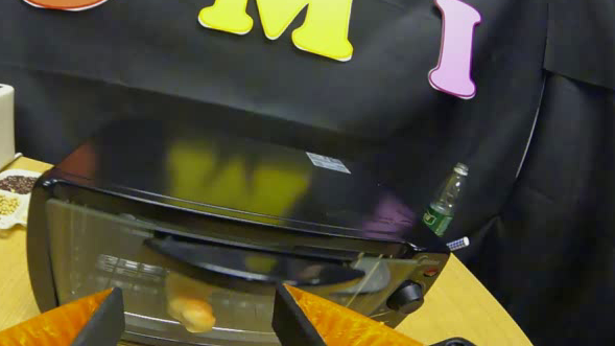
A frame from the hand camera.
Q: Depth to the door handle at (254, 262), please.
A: 19.9 cm.
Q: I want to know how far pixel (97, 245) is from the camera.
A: 18.2 cm.
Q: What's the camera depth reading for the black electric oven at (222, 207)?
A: 20.5 cm.
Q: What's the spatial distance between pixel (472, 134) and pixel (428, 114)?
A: 17.9 cm.
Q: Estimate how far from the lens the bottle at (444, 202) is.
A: 60.0 cm.
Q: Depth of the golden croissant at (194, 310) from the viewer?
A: 23.2 cm.
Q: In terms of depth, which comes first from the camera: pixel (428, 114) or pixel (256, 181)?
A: Pixel (256, 181).
